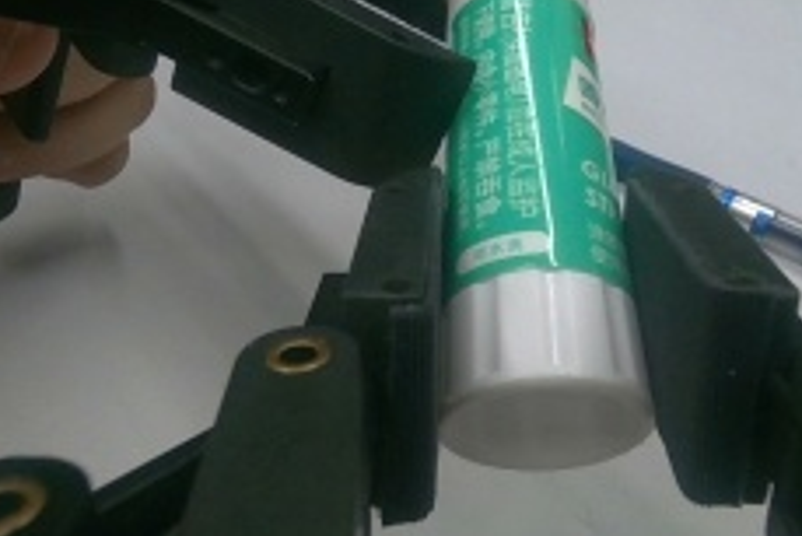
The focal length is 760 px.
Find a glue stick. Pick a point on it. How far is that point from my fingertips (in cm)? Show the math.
Where the fingertips would meet: at (513, 226), depth ≈ 11.2 cm
Glue stick: at (548, 408), depth ≈ 7.2 cm
Ahead = object depth - fingertip depth = 7.2 - 11.2 = -4.0 cm
Right of the fingertips ≈ 0.0 cm
Down from the fingertips ≈ 1.5 cm
Distance = sqrt(ahead^2 + right^2 + down^2) = sqrt((-4.0)^2 + 0.0^2 + 1.5^2) = 4.3 cm
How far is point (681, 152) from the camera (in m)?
0.268
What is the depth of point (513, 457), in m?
0.081
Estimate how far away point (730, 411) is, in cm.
7.1
